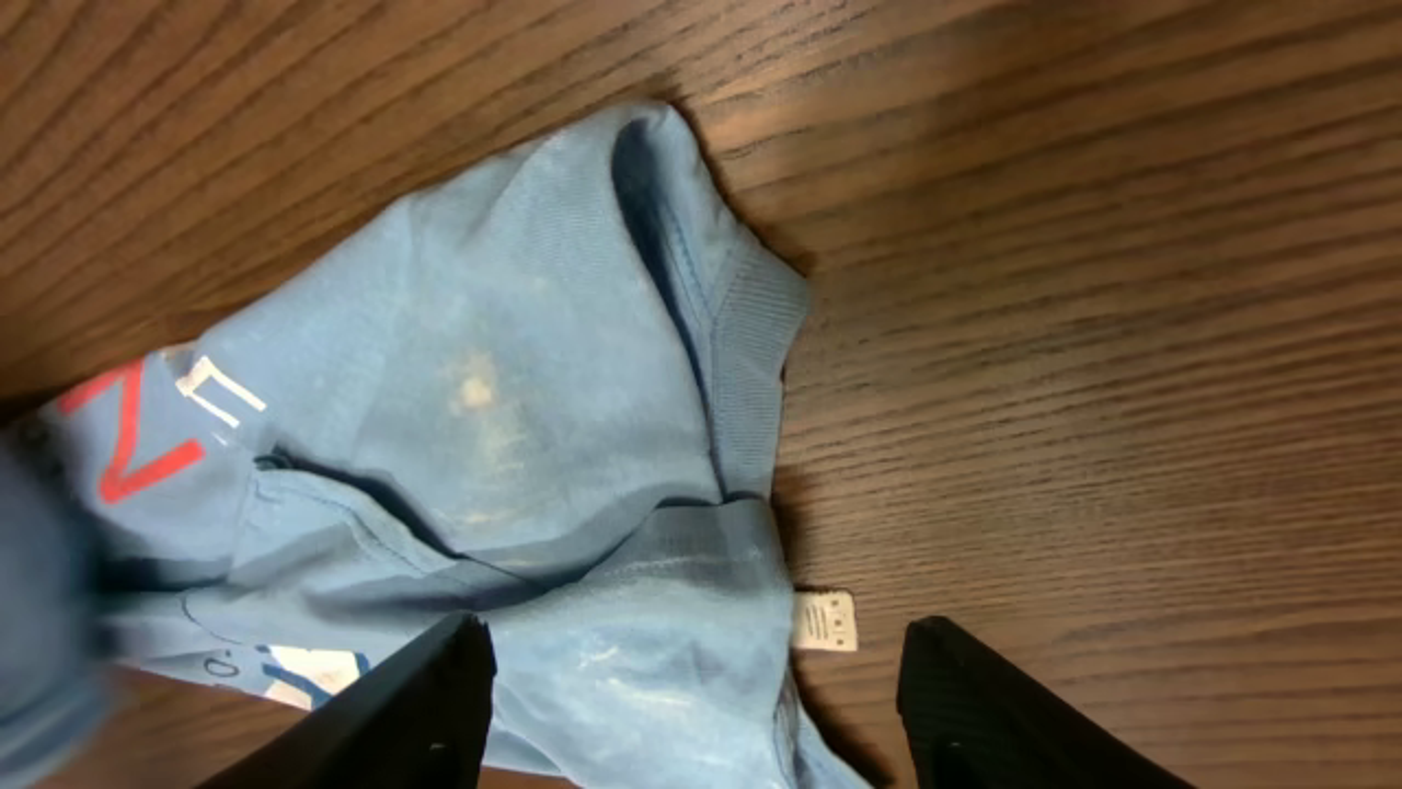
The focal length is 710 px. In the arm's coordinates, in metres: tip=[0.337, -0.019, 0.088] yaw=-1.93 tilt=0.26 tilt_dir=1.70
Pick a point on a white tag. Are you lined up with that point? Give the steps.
White tag: pixel (824, 612)
Where the gripper would land: (786, 336)
Gap right in the picture ≈ 0.019 m
Gap up in the picture ≈ -0.092 m
Picture right, in the arm's axes = (cos(yaw), sin(yaw)) = (cos(-1.93), sin(-1.93)) = (-0.352, -0.936)
Picture up, in the arm's axes = (-sin(yaw), cos(yaw)) = (0.936, -0.352)
Move = gap right * picture right + gap up * picture up = 0.019 * (-0.352, -0.936) + (-0.092) * (0.936, -0.352) = (-0.093, 0.015) m
Target = tip + move = (0.337, -0.019) + (-0.093, 0.015) = (0.244, -0.004) m
Distance to move = sqrt((-0.093)^2 + 0.015^2) = 0.094 m
Lined up (within 0.02 m)? 0.094 >= 0.02, so no
